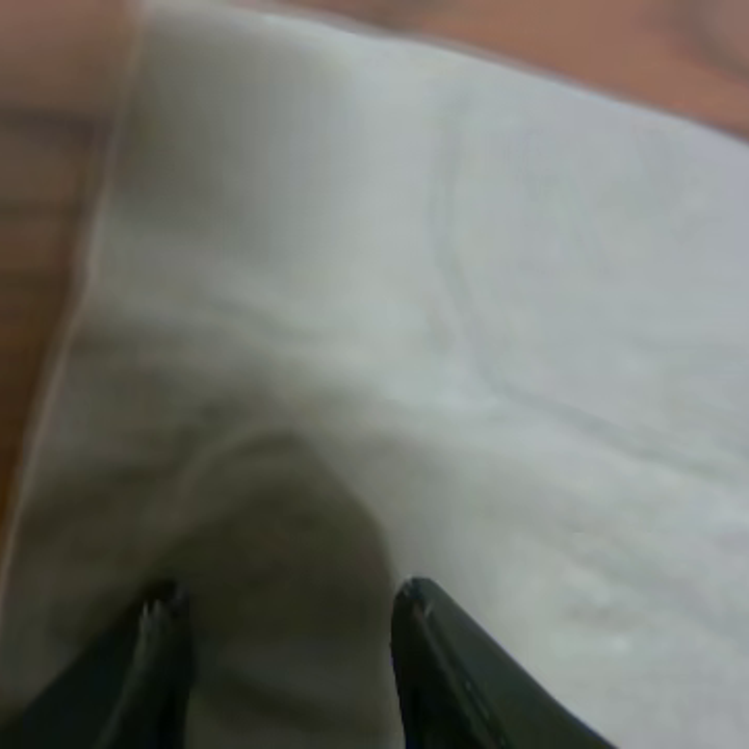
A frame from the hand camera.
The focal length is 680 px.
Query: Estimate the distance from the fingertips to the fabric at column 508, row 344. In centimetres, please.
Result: 6.9 cm
